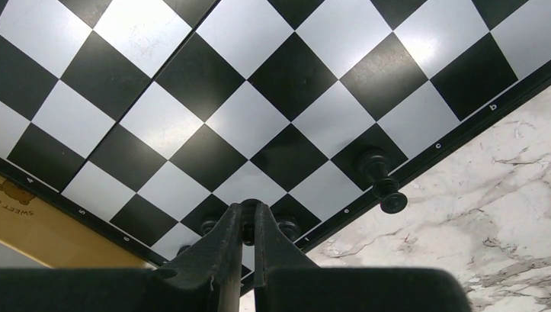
(1) Is pixel (490, 12) further away from the camera than pixel (114, 181)?
Solution: no
(2) How far from the camera would you say pixel (539, 86) is?
Solution: ~168 mm
(3) depth of pixel (238, 229)
Solution: ~114 mm
(4) Range to pixel (226, 250)?
Solution: ~89 mm
